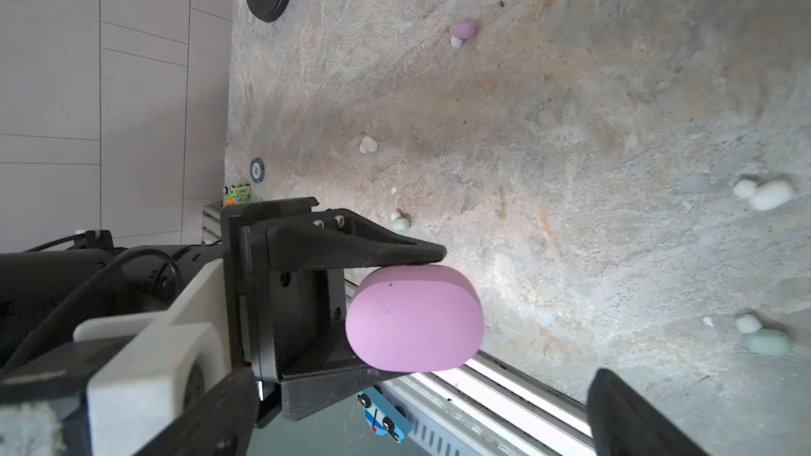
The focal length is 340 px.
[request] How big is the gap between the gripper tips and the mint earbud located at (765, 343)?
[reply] 10.3 inches
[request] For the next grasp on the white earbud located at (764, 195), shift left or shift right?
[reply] right
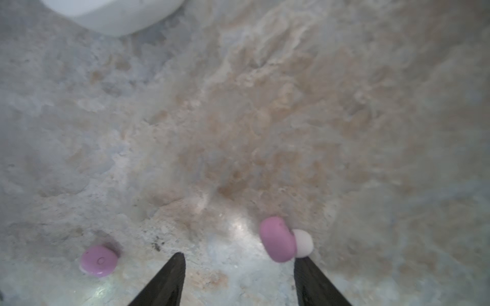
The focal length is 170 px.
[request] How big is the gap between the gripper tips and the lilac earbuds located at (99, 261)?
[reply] 3.7 inches
